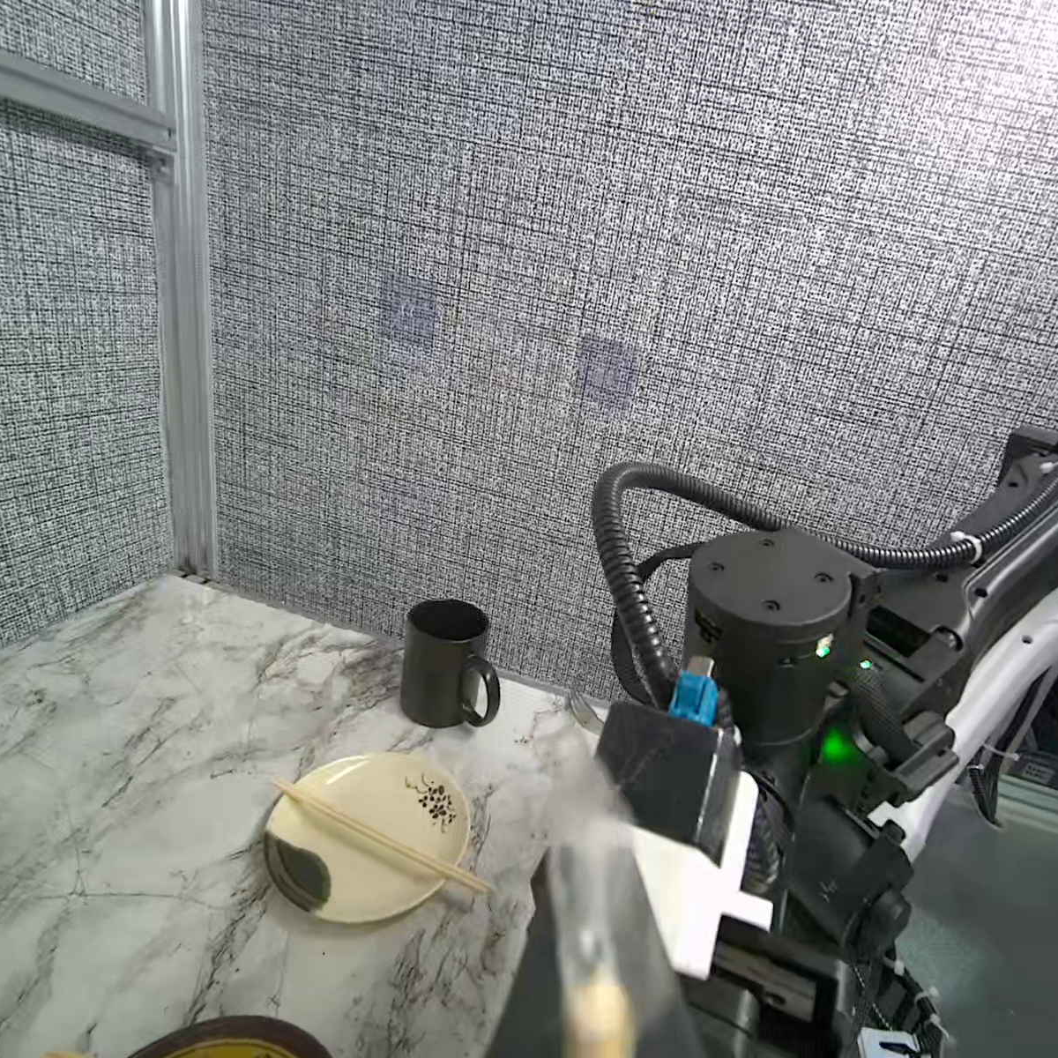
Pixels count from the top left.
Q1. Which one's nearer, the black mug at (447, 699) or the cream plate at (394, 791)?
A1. Looks like the cream plate.

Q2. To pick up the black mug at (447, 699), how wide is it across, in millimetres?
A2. Probably around 85 mm.

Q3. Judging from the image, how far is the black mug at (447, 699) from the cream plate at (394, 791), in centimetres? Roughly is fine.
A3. Straight line: 10 cm.

